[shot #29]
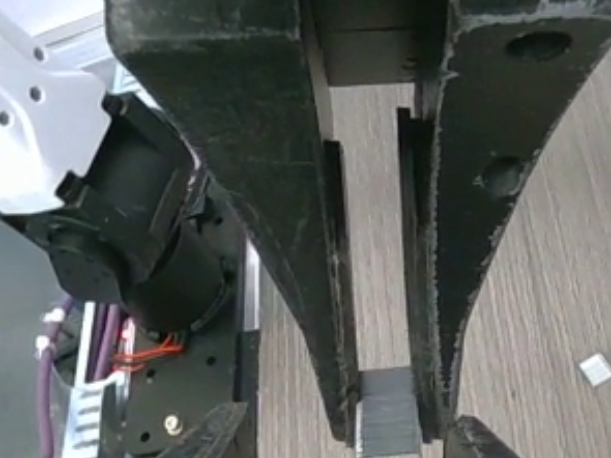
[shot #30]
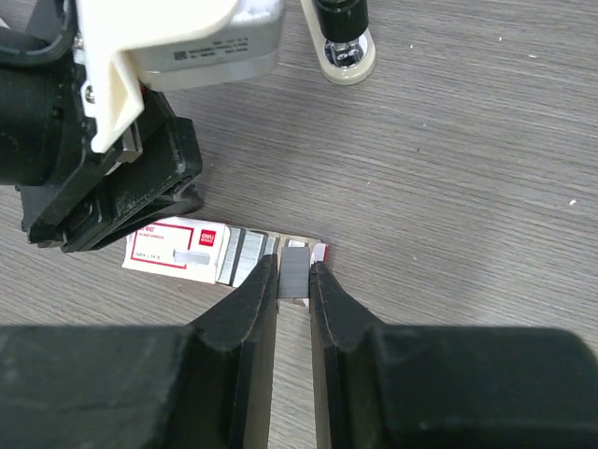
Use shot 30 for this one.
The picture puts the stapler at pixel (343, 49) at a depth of 22.3 centimetres.
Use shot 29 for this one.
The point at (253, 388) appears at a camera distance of 45.4 centimetres.
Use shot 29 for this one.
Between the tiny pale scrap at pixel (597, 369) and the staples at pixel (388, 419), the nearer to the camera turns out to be the staples.
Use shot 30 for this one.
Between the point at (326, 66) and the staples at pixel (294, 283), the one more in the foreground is the staples at pixel (294, 283).
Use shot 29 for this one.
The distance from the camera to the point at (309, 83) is 10.4 centimetres.
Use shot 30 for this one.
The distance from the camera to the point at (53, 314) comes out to 25.8 centimetres.
